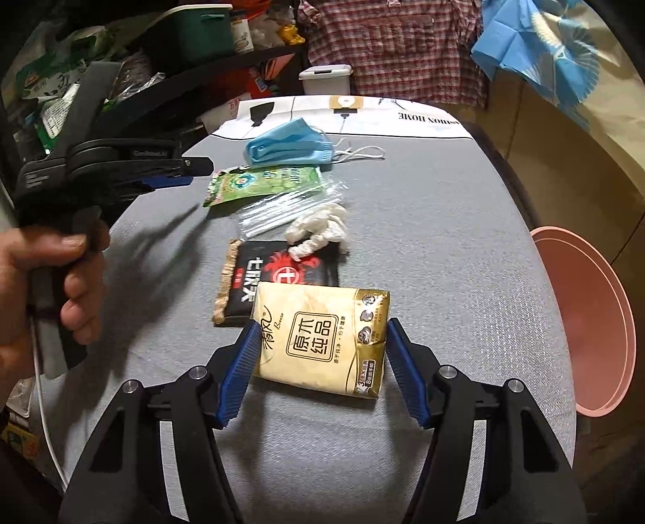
measured depth of the spot at pixel (296, 69)	845 mm
depth at the spot at pixel (468, 126)	918 mm
line length the spot at pixel (482, 384) to the spot at pixel (329, 464)	84 mm
measured depth of the spot at pixel (329, 464)	95 mm
camera depth of the spot at pixel (482, 384)	67 mm
depth separation the spot at pixel (199, 179) to the spot at pixel (236, 102)	255 mm
